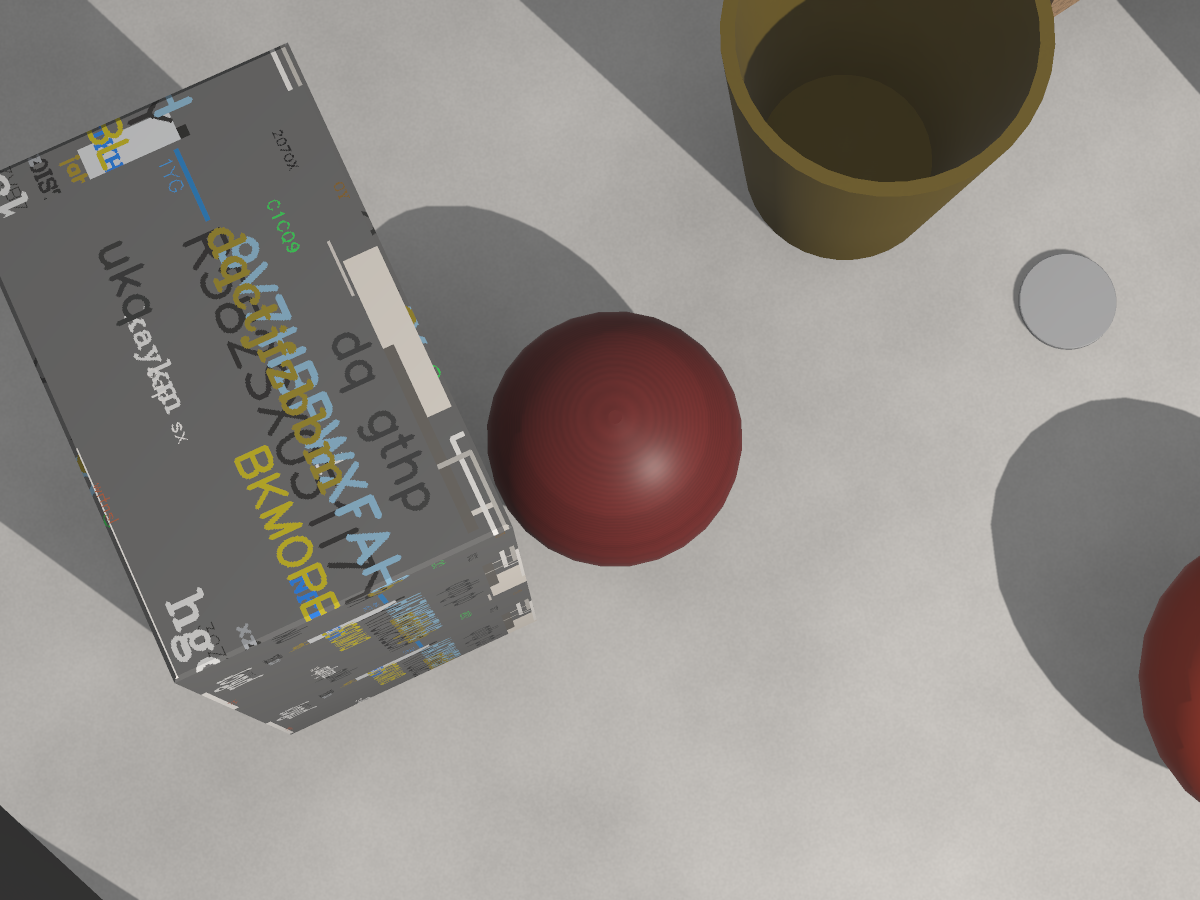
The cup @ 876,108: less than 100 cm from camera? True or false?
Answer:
true
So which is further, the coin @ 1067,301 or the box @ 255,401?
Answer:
the coin
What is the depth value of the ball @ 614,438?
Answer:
55.7 cm
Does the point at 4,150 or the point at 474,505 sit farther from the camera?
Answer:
the point at 4,150
